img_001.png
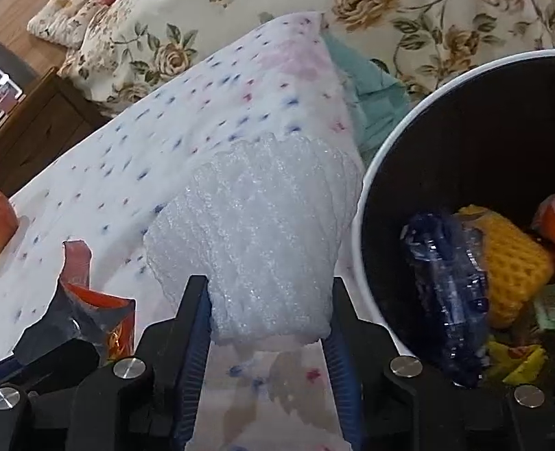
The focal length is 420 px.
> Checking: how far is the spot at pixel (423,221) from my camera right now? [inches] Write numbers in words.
nine inches
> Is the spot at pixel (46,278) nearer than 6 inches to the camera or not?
no
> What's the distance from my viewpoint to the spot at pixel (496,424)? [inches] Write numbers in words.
three inches
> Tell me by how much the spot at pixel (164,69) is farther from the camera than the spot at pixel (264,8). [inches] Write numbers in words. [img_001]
eleven inches
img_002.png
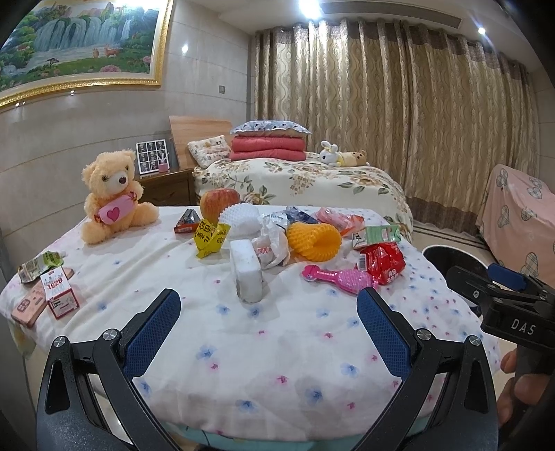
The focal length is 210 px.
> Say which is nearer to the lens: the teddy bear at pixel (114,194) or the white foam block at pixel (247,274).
the white foam block
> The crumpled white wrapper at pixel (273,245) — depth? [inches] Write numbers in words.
eleven inches
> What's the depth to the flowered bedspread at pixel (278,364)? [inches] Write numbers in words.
six inches
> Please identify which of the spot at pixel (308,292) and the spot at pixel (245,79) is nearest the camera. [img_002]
the spot at pixel (308,292)
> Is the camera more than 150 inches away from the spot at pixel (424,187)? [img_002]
no
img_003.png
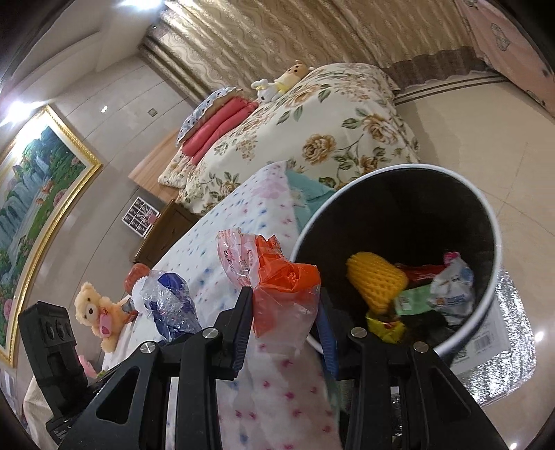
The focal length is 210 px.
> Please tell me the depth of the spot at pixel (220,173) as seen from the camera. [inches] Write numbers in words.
forty-five inches
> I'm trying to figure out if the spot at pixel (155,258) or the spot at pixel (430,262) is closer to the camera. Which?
the spot at pixel (430,262)
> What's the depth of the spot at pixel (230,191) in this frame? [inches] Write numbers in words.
forty-seven inches
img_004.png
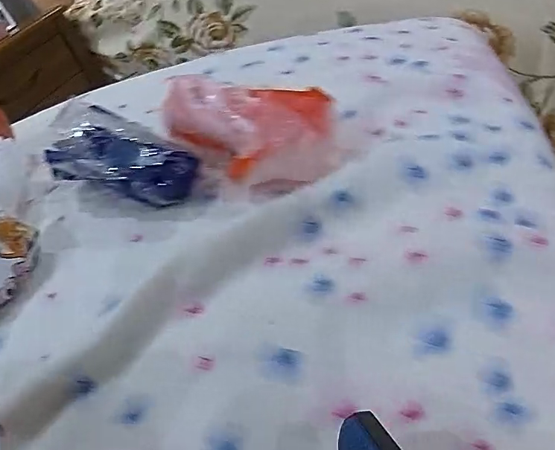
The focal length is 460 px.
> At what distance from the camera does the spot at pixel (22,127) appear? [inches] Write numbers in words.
sixteen inches
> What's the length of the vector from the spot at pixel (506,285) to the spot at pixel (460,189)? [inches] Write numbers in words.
two inches
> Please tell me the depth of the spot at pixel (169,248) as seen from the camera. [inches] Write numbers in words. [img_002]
fourteen inches
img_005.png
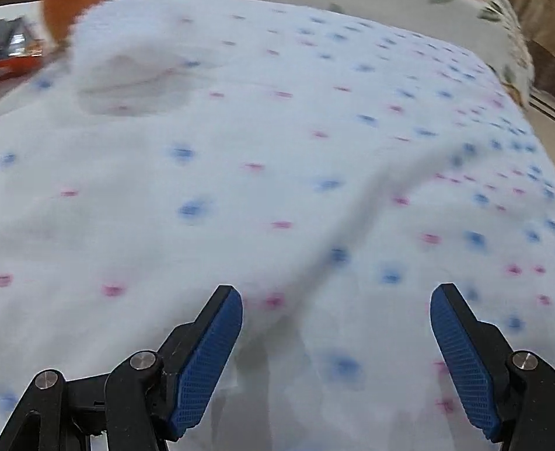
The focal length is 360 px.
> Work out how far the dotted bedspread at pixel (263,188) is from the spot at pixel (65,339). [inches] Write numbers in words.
five inches
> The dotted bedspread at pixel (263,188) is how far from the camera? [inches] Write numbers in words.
seven inches
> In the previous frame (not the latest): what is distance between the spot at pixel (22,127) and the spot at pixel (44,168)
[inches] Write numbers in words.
five inches
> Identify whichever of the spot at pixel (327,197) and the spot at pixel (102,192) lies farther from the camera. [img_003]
the spot at pixel (102,192)
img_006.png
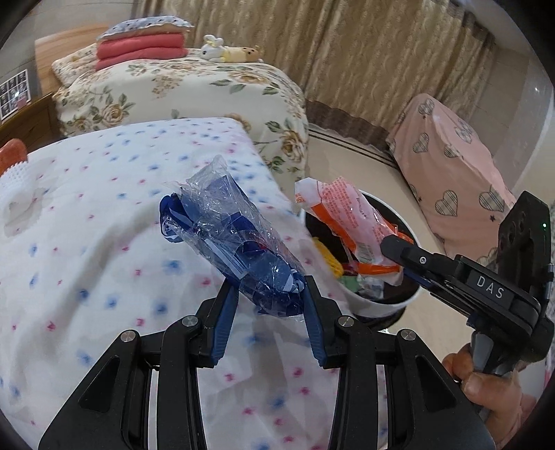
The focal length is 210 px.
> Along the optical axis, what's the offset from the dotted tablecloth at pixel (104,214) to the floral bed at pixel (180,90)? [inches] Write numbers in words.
twenty-one inches
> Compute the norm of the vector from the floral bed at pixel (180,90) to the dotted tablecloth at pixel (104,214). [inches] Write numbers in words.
thirty-one inches
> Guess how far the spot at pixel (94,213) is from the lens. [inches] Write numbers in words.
six inches
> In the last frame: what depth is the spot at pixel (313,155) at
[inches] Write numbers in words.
fifty-five inches
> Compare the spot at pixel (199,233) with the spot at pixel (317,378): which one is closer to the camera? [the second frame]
the spot at pixel (317,378)
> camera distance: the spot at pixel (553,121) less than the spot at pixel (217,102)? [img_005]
no
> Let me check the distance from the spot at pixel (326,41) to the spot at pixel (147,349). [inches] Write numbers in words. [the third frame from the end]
eleven inches
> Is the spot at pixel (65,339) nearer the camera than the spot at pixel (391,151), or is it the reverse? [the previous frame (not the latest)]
the spot at pixel (65,339)
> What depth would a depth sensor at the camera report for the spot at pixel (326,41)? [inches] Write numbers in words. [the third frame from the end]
thirteen inches
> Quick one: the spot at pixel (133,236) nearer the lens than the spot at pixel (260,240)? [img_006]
no
